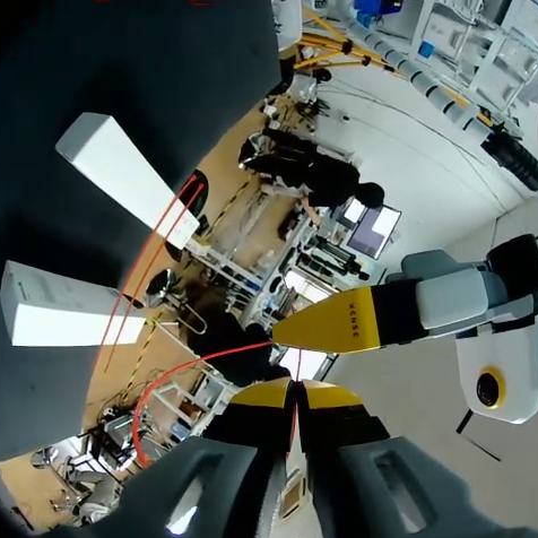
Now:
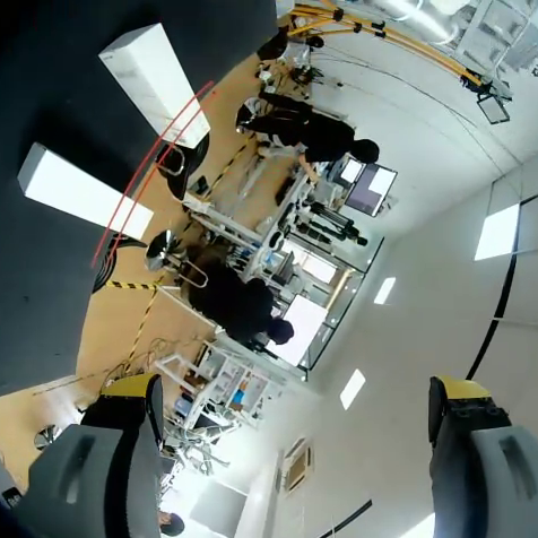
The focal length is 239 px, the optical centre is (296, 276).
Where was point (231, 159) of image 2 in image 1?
[233, 197]
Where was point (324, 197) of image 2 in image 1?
[327, 230]
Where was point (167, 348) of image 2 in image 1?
[165, 378]
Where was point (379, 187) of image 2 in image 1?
[382, 227]
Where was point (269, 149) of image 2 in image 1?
[272, 187]
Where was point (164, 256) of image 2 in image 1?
[163, 294]
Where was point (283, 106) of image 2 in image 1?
[287, 145]
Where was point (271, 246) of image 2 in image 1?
[271, 292]
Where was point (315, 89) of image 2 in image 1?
[321, 122]
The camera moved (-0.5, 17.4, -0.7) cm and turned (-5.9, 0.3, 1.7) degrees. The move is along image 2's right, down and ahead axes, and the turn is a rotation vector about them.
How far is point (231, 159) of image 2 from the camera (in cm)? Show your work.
Same point in image 1: (233, 197)
Lens distortion: too large to triangulate
Depth by eye ≈ 199.7 cm
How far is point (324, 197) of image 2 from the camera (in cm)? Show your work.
Same point in image 1: (327, 230)
Lens distortion: small
Corrected for the turn = (327, 230) rotated by (5.9, -0.3, -1.7) degrees = (325, 203)
Disparity in y = 203 − 197 = 6 px, too small to triangulate
Depth by eye ≈ 430.2 cm
